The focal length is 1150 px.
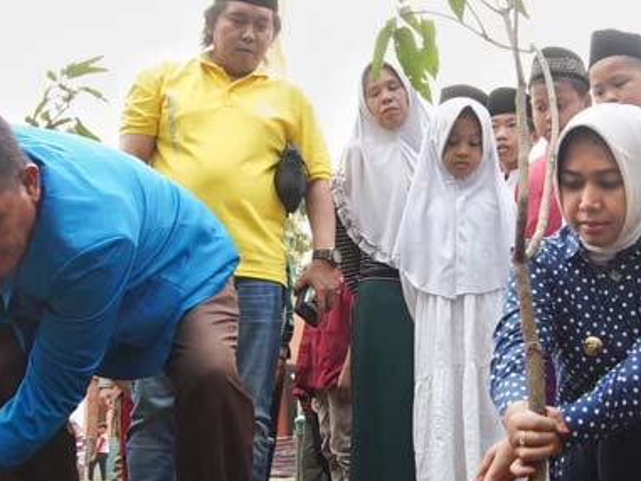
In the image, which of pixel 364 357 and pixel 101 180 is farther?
pixel 364 357

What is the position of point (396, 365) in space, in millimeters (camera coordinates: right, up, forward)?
(260, -430, 3920)

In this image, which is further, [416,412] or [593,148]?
[416,412]

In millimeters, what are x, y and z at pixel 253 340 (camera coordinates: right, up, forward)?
(-206, -307, 3500)

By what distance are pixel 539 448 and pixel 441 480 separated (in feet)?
5.20

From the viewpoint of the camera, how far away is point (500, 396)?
7.70 feet

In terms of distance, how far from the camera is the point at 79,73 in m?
4.25

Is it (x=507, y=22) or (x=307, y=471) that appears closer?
(x=507, y=22)

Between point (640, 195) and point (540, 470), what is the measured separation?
2.19 ft

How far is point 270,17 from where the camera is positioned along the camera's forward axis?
12.6 feet

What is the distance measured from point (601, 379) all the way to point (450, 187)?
63.9 inches

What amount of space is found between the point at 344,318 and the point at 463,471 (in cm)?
137

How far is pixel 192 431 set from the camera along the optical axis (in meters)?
2.58

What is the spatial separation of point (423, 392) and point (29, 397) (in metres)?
1.78

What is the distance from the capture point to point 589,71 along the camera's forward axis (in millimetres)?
3732

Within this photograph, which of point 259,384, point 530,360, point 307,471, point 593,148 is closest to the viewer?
point 530,360

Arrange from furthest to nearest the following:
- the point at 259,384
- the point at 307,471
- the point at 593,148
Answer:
the point at 307,471 → the point at 259,384 → the point at 593,148

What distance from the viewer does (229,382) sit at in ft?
8.50

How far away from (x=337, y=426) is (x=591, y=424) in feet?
9.25

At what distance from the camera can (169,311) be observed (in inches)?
102

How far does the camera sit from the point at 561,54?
158 inches

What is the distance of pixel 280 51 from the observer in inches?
519

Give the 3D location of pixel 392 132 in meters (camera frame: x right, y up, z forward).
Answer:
(0.27, 0.40, 4.29)
